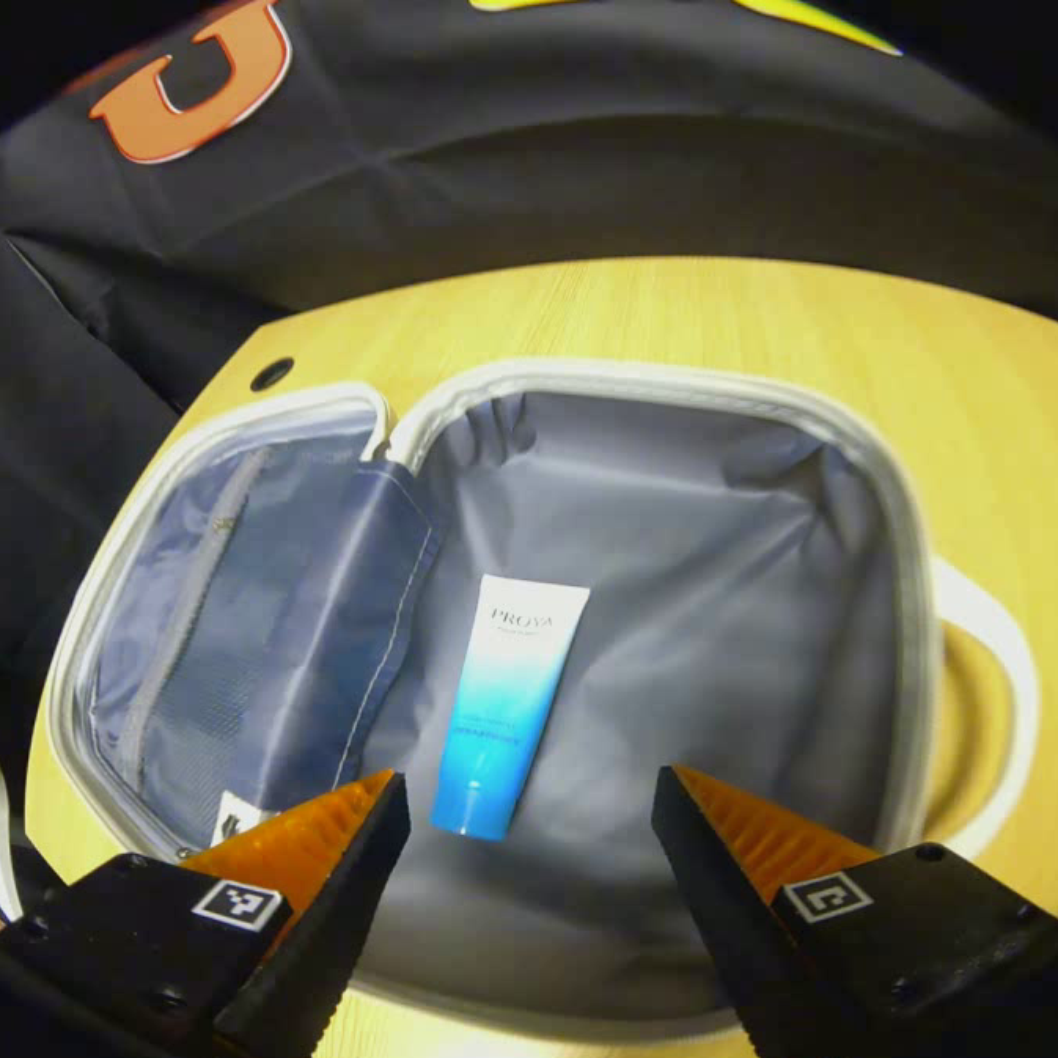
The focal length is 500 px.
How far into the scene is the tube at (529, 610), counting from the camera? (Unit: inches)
8.5 inches

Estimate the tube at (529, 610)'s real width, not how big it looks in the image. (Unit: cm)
3.6 centimeters

